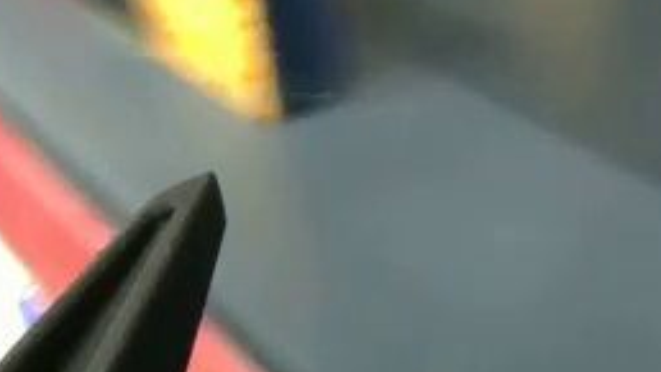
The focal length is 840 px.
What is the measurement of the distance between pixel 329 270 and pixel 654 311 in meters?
0.094

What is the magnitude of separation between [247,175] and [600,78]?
0.137 m

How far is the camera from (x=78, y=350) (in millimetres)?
95

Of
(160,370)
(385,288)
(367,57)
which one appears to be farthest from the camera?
(367,57)

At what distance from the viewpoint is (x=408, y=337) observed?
0.737ft

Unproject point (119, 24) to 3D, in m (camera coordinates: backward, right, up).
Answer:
(-0.366, -0.083, 0.065)

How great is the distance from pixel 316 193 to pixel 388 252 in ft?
0.118

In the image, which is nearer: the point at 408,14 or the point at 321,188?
the point at 321,188

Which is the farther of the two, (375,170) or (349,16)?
(349,16)

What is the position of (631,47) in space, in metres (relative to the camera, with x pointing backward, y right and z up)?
(-0.329, 0.122, 0.057)

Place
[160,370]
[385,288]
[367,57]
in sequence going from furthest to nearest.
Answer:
[367,57], [385,288], [160,370]

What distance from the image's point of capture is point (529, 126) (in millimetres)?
292

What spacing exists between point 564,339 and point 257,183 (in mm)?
114

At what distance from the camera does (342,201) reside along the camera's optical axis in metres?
0.271

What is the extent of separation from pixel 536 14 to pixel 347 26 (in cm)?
8.1

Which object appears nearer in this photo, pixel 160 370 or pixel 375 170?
pixel 160 370

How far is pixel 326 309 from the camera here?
0.775ft

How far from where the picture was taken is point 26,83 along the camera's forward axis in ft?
1.133

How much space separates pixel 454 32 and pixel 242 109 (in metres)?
0.098

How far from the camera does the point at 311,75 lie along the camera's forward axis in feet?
0.982

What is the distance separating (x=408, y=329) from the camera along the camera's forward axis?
0.227 meters

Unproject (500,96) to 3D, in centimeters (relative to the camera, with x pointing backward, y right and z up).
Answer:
(-30.9, 6.4, 3.3)

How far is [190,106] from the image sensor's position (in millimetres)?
321
